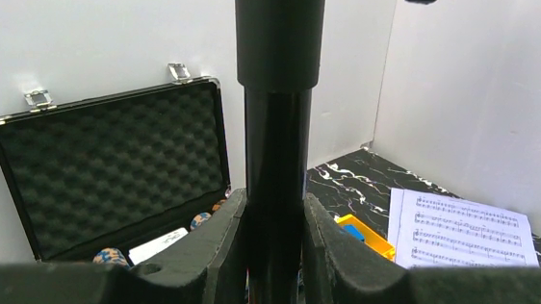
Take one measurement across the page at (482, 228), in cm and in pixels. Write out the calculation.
True size: about 22.4 cm
Edges: (399, 228), (529, 228)
Size in pixels = 529 - 399 = 130 px
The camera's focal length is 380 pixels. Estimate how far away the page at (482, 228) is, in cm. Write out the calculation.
Distance from the camera = focal length * true size / size in pixels = 380 * 22.4 / 130 = 65.5 cm
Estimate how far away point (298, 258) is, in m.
0.13
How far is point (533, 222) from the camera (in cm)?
65.5
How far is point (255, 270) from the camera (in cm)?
12.8
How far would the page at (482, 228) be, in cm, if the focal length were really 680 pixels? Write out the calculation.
Distance from the camera = focal length * true size / size in pixels = 680 * 22.4 / 130 = 117.2 cm
